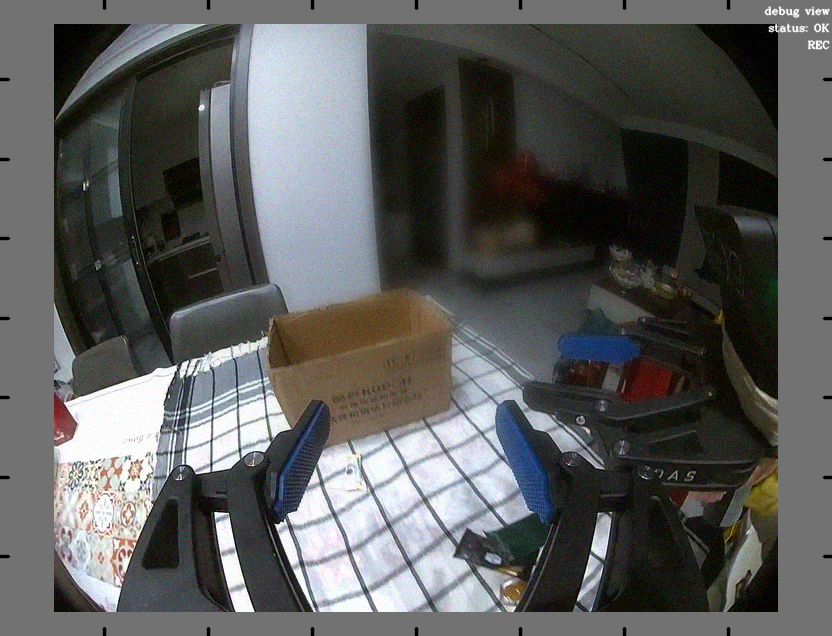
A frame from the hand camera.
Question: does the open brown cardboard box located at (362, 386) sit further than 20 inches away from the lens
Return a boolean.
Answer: false

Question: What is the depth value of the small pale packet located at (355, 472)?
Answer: about 12.8 inches

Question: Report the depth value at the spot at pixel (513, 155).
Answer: about 89.6 inches

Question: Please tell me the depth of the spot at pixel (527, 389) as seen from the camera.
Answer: about 5.6 inches

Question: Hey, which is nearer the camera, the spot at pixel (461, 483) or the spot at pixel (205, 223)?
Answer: the spot at pixel (461, 483)

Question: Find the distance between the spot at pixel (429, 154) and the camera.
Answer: about 102.4 inches

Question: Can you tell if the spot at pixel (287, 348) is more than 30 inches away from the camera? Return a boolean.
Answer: false

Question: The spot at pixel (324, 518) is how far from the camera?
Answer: about 10.7 inches

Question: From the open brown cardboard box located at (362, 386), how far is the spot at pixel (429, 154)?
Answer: about 119.8 inches

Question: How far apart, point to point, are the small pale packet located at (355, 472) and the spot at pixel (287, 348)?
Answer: about 8.8 inches

